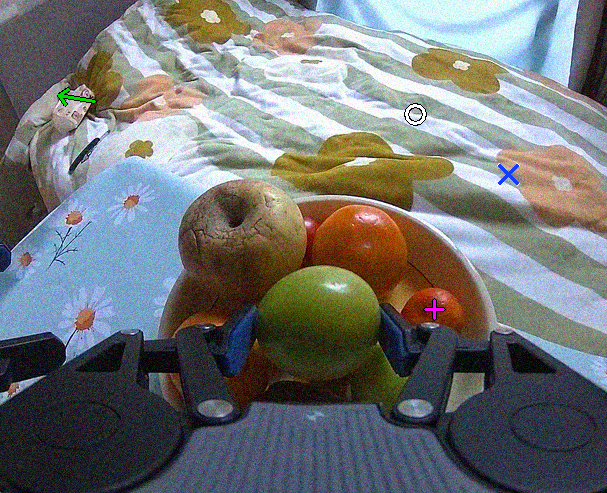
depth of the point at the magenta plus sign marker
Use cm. roughly 18.2 cm
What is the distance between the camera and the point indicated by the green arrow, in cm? roughly 84.6 cm
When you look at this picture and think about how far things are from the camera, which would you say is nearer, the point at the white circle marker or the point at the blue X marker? the point at the blue X marker
